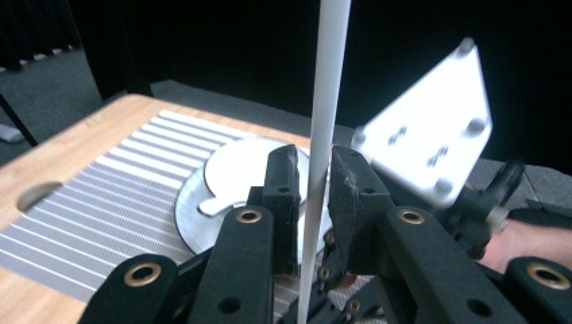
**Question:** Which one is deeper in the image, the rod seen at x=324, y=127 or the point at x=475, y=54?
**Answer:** The point at x=475, y=54

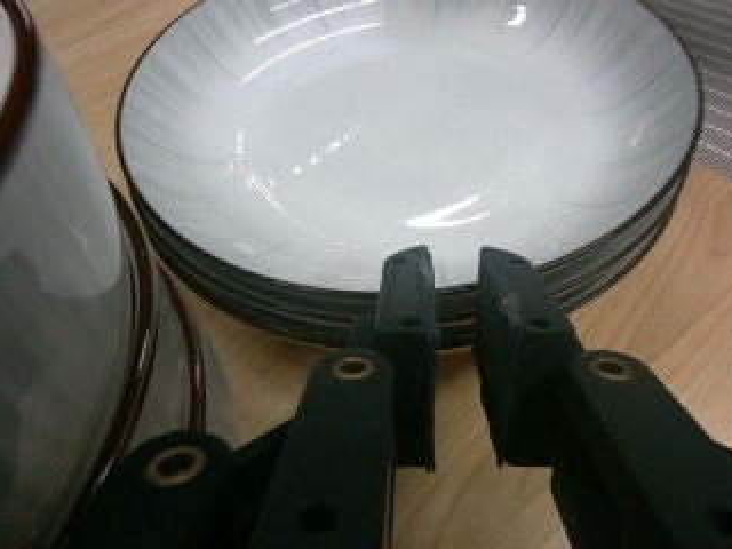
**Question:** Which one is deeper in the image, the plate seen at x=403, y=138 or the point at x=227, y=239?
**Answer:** The plate seen at x=403, y=138

